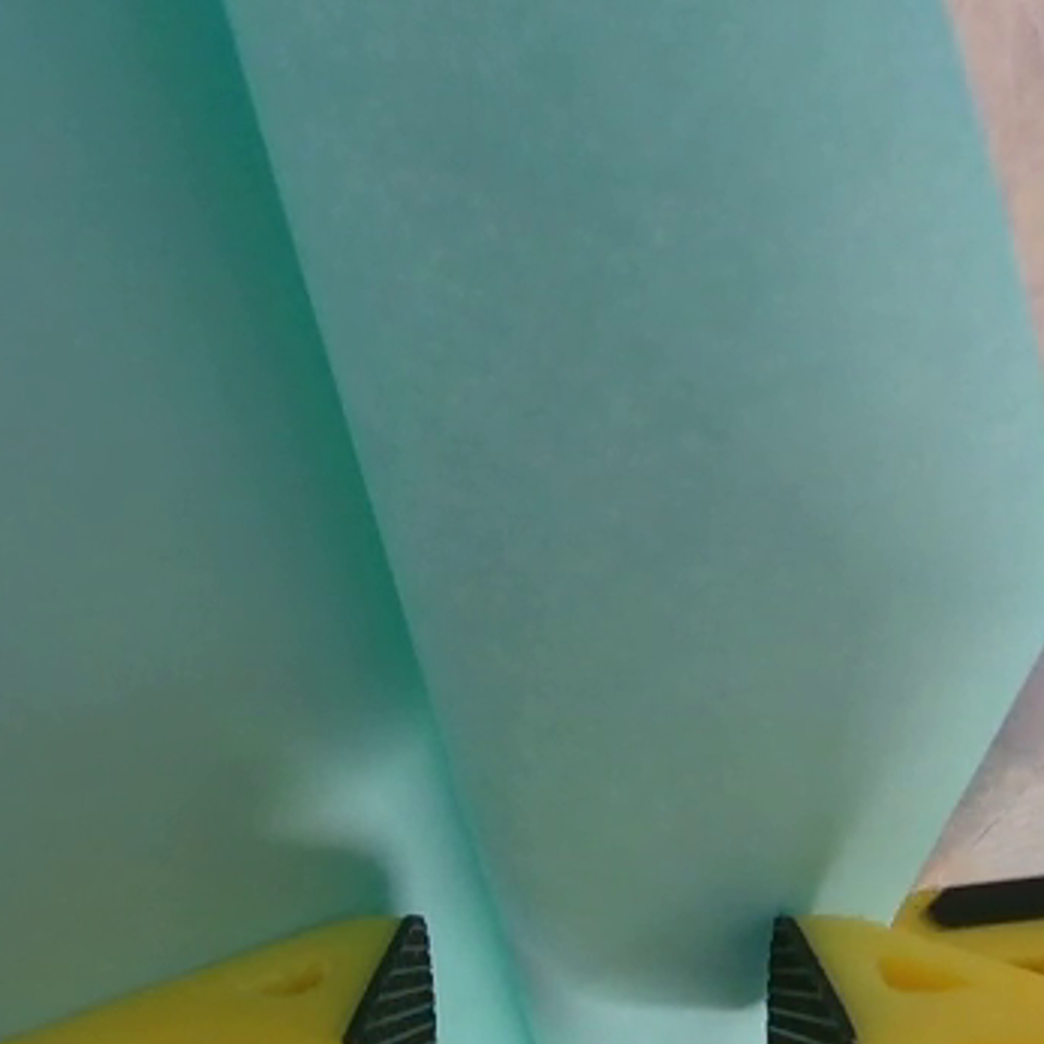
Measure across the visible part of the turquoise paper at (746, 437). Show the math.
Actual span: about 4.7 cm
Endpoints: (387, 539), (1036, 355)
Span in the image = sqrt((1036 - 387)^2 + (539 - 355)^2) = 675 px
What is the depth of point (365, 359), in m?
0.067
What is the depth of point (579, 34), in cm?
6.3
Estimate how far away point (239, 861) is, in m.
0.078
